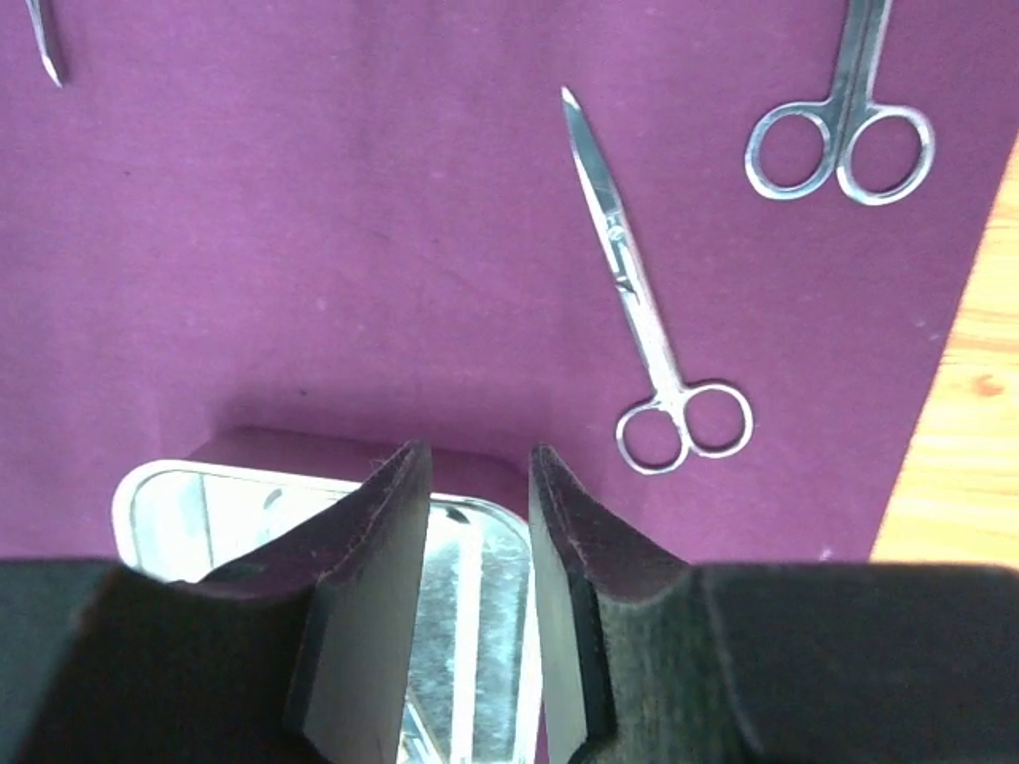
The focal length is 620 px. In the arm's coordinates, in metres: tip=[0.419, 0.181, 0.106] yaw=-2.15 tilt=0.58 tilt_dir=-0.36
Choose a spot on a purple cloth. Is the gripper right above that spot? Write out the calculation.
Purple cloth: at (295, 215)
Where the gripper would land: (518, 364)
Gap right in the picture ≈ -0.080 m
Gap up in the picture ≈ 0.053 m
Picture right, in the arm's axes = (cos(yaw), sin(yaw)) = (cos(-2.15), sin(-2.15)) = (-0.547, -0.837)
Picture up, in the arm's axes = (-sin(yaw), cos(yaw)) = (0.837, -0.547)
Move = gap right * picture right + gap up * picture up = -0.080 * (-0.547, -0.837) + 0.053 * (0.837, -0.547) = (0.088, 0.038) m
Target = tip + move = (0.419, 0.181) + (0.088, 0.038) = (0.507, 0.219) m
Distance to move = sqrt(0.088^2 + 0.038^2) = 0.096 m
Lined up (within 0.02 m)? 0.096 >= 0.02, so no
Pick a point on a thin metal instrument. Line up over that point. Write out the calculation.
Thin metal instrument: at (51, 56)
Where the gripper would land: (518, 364)
Gap right in the picture ≈ -0.162 m
Gap up in the picture ≈ 0.105 m
Picture right, in the arm's axes = (cos(yaw), sin(yaw)) = (cos(-2.15), sin(-2.15)) = (-0.547, -0.837)
Picture up, in the arm's axes = (-sin(yaw), cos(yaw)) = (0.837, -0.547)
Move = gap right * picture right + gap up * picture up = -0.162 * (-0.547, -0.837) + 0.105 * (0.837, -0.547) = (0.176, 0.078) m
Target = tip + move = (0.419, 0.181) + (0.176, 0.078) = (0.595, 0.259) m
Distance to move = sqrt(0.176^2 + 0.078^2) = 0.193 m
Lined up to begin with (within 0.02 m)? 0.193 >= 0.02, so no
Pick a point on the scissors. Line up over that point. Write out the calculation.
Scissors: at (674, 397)
Where the gripper would land: (518, 364)
Gap right in the picture ≈ 0.056 m
Gap up in the picture ≈ -0.010 m
Picture right, in the arm's axes = (cos(yaw), sin(yaw)) = (cos(-2.15), sin(-2.15)) = (-0.547, -0.837)
Picture up, in the arm's axes = (-sin(yaw), cos(yaw)) = (0.837, -0.547)
Move = gap right * picture right + gap up * picture up = 0.056 * (-0.547, -0.837) + (-0.010) * (0.837, -0.547) = (-0.039, -0.041) m
Target = tip + move = (0.419, 0.181) + (-0.039, -0.041) = (0.380, 0.140) m
Distance to move = sqrt((-0.039)^2 + (-0.041)^2) = 0.057 m
Lined up to begin with (within 0.02 m)? 0.057 >= 0.02, so no
